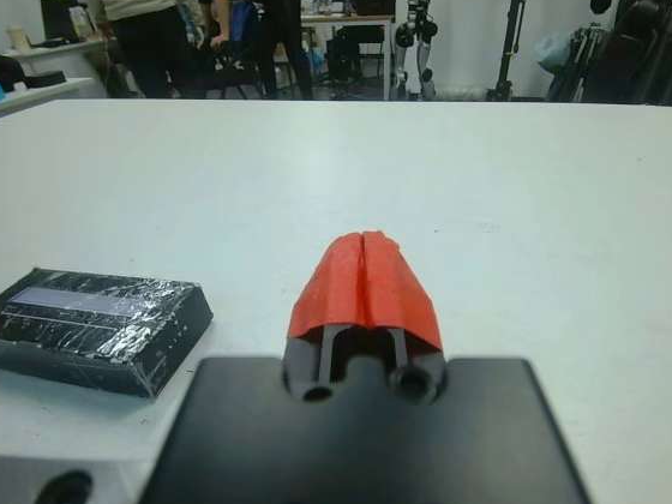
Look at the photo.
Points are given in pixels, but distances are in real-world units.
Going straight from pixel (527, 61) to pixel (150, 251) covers 2.285 metres.
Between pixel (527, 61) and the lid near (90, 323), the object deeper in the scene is pixel (527, 61).
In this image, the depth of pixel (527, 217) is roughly 0.287 metres.
